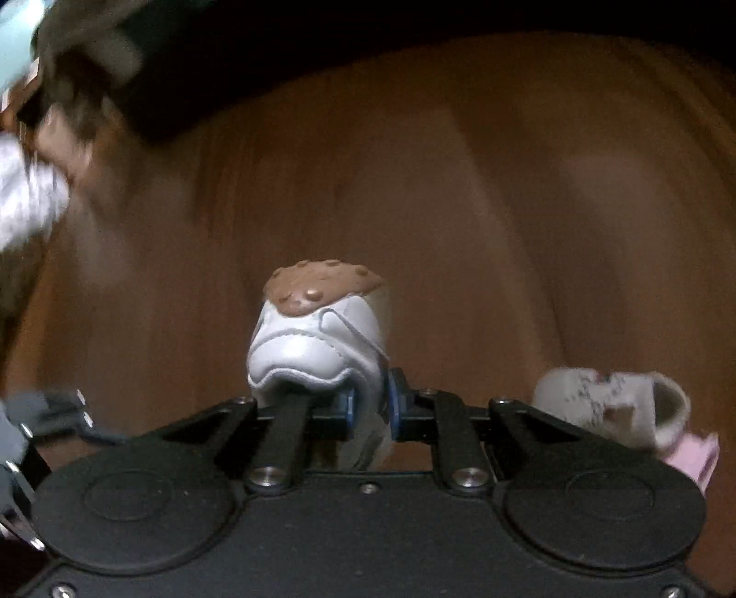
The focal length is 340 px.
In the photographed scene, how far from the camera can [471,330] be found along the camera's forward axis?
30.5 centimetres

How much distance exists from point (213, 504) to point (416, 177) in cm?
40.1

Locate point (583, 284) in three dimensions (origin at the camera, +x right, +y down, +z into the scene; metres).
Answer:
(0.207, -0.018, 0.290)

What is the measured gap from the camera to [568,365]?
267 millimetres

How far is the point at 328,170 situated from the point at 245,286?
0.620ft

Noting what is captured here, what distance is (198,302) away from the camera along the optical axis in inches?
16.29

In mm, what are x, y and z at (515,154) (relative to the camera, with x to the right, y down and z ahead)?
(178, -182, 370)

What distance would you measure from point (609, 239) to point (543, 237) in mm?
79

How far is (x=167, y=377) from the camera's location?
1.258 ft

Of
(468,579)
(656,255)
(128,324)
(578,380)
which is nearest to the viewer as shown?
(468,579)

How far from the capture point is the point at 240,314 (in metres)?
0.386

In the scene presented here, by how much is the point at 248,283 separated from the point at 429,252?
0.711 ft

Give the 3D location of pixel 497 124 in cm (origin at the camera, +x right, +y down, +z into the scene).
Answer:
(17.1, -23.9, 39.6)

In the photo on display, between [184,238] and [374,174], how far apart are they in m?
0.304

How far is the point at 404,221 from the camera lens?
0.372 metres

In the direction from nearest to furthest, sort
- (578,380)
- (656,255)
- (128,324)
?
1. (578,380)
2. (656,255)
3. (128,324)

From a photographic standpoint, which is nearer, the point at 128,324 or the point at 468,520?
the point at 468,520

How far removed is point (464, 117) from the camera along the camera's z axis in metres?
0.417

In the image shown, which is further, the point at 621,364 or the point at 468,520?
the point at 621,364

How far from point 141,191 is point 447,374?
675mm

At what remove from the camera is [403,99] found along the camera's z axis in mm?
464

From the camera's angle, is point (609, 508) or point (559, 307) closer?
point (609, 508)

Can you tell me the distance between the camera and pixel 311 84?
0.553 meters
